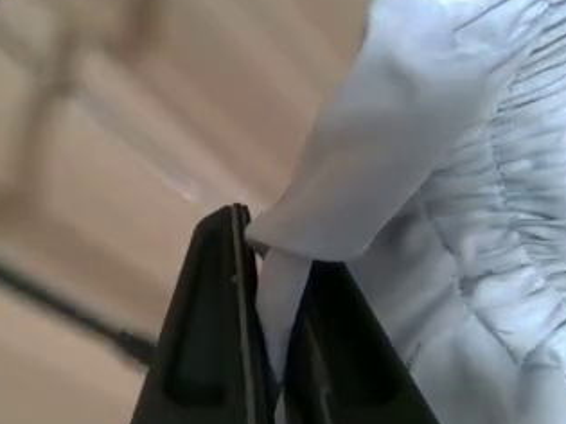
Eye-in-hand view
### Roughly how far is the spot at [94, 198] from the spot at [180, 135] in the actual scene?
111mm.

### the spot at [72, 185] further than 260mm from cam
Yes.

### I'm wondering how far the spot at [45, 227] is from the spot at [70, 230].
27mm.

### Are the camera and the spot at [94, 198] separated by more than 200mm?
Yes.

### Camera distance of the spot at [47, 349]?
623mm.

